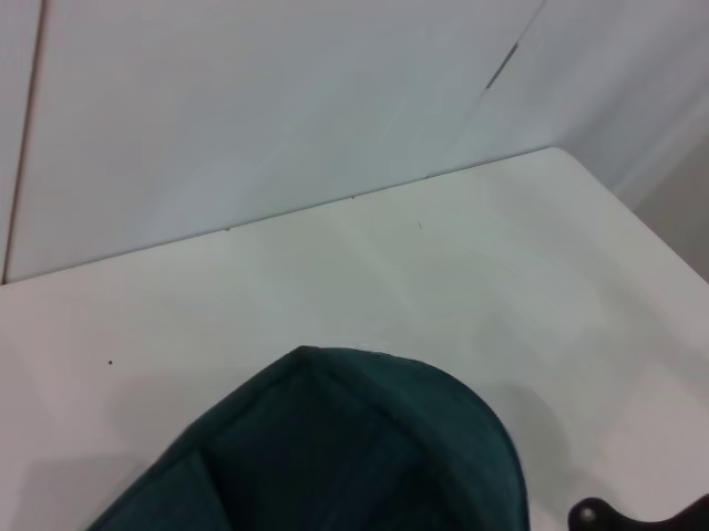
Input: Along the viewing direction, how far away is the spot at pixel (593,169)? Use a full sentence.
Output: The spot at pixel (593,169) is at a depth of 1011 mm.
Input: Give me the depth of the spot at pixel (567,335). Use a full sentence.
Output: The z-distance from the camera to the spot at pixel (567,335) is 575 mm.
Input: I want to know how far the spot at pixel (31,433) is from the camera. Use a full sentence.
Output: The picture puts the spot at pixel (31,433) at a depth of 333 mm.
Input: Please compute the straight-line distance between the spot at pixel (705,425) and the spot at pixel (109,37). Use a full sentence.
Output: The distance of the spot at pixel (705,425) from the spot at pixel (109,37) is about 547 mm.
